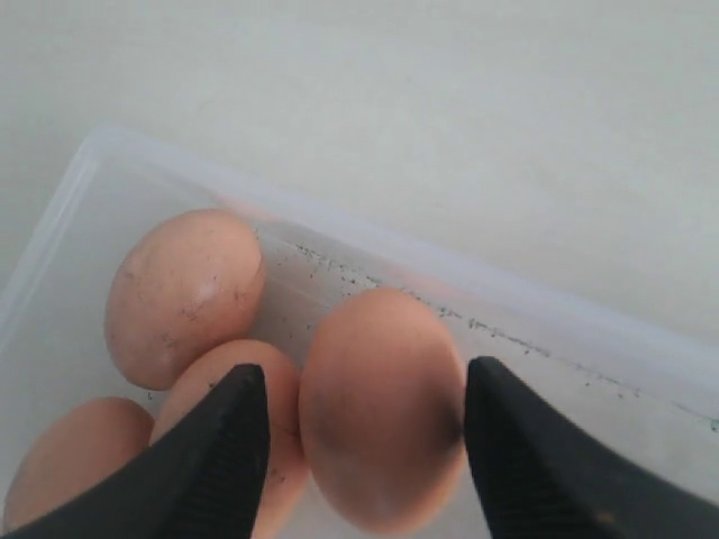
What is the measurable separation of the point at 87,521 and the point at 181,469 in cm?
1.4

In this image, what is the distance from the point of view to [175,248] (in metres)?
0.161

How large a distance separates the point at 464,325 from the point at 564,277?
0.032m

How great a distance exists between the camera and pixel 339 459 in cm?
12.2

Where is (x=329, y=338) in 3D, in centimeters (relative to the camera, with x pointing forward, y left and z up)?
(13.2, 0.7, -2.2)

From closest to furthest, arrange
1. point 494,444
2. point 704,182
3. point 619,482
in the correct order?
point 619,482, point 494,444, point 704,182

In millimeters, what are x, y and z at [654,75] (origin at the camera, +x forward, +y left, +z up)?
(173, -92, 54)

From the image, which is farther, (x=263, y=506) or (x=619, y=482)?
(x=263, y=506)

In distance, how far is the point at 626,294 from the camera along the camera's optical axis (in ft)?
0.513

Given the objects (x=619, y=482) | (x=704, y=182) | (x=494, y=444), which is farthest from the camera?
(x=704, y=182)

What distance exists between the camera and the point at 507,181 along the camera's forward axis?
179 millimetres

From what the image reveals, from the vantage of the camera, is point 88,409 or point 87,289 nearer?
point 88,409

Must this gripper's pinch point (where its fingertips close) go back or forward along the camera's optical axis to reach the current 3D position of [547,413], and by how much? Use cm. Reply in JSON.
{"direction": "back", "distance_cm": 2.9}

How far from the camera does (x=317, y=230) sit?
0.642 ft

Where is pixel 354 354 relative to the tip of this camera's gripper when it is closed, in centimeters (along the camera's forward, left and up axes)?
(0.6, 0.2, 1.0)

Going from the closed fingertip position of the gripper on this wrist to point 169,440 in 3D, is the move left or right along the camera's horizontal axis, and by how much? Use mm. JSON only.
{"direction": "left", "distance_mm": 31}

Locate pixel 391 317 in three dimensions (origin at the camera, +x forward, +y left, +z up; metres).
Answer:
(0.131, -0.008, -0.016)

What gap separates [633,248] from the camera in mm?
160

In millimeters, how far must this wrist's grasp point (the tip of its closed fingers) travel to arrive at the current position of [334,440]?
12

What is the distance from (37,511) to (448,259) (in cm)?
13.7

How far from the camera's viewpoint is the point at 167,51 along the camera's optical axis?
255 millimetres

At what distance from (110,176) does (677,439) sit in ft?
0.748

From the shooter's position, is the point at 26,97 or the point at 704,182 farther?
the point at 26,97

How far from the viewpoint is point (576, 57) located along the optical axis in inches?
7.25

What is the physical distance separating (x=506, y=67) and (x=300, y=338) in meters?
0.116

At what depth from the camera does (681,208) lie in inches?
6.27

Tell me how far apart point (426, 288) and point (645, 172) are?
2.89 inches
